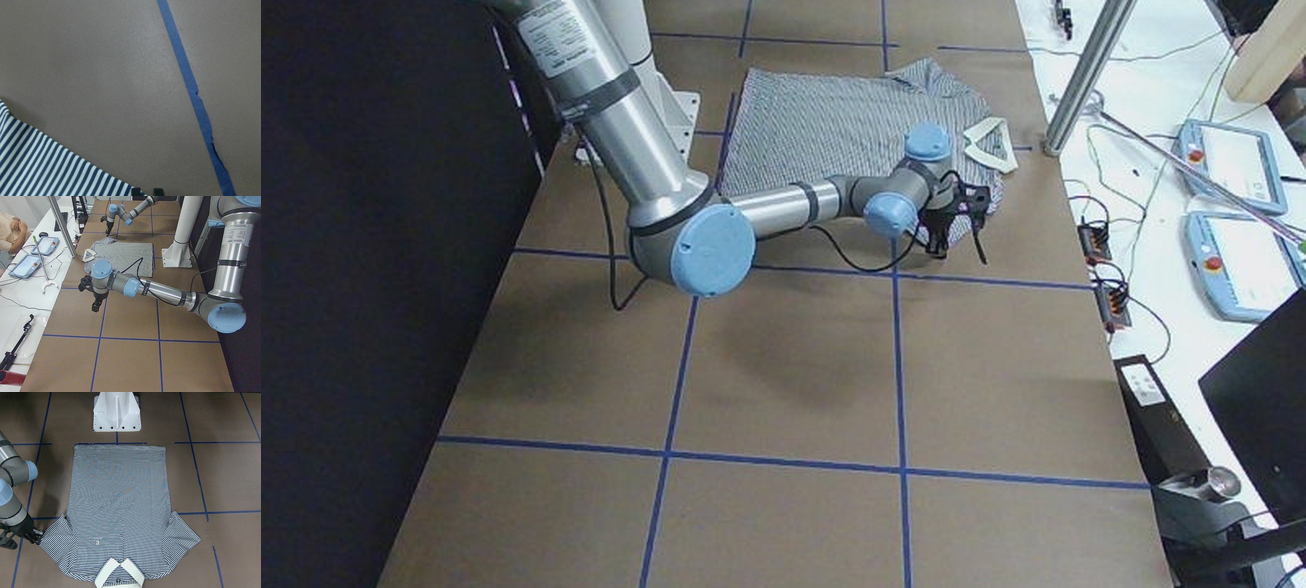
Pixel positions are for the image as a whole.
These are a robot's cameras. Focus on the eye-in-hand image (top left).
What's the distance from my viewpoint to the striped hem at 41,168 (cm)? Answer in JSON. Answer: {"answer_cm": 17.3}
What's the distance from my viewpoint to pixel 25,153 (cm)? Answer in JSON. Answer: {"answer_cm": 17.7}
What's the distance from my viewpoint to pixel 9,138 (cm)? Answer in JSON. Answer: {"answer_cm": 17.4}
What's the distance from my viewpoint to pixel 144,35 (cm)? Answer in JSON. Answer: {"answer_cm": 19.7}
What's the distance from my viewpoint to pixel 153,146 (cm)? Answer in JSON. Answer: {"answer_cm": 16.7}
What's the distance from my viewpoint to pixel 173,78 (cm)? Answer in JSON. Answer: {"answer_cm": 18.1}
